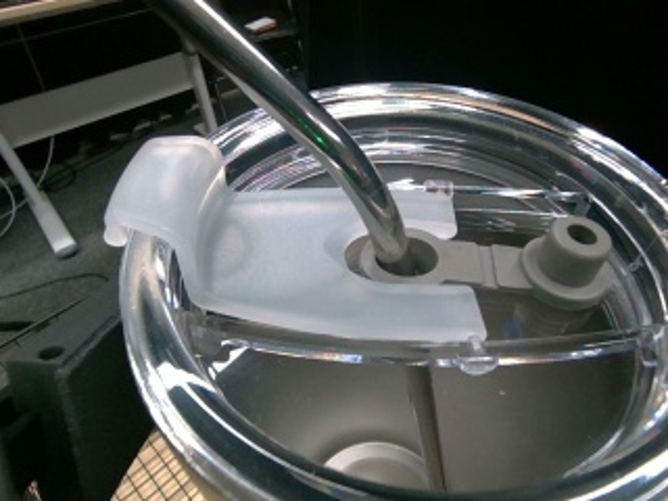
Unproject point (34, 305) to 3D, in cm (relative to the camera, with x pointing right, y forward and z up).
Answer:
(-91.1, 143.6, -16.9)

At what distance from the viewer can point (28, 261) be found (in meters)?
1.588

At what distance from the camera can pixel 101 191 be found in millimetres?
1892

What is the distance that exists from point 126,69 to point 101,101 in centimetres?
16.3

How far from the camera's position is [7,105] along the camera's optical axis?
1.648 metres

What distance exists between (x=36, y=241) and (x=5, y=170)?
37.1cm

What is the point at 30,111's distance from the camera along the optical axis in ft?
5.599

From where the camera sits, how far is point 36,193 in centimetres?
175.3

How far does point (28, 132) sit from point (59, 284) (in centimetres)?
63.6

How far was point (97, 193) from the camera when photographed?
1.884 m

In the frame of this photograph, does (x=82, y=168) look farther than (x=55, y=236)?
Yes

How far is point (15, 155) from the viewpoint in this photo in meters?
1.679

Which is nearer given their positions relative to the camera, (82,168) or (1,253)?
(1,253)

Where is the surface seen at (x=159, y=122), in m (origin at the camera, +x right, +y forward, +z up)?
(-0.865, 2.317, 0.641)

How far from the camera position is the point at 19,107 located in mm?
1676

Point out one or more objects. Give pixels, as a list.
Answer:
- clear lid (422, 259)
- bent metal straw (287, 99)

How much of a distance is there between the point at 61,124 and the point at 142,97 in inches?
13.41
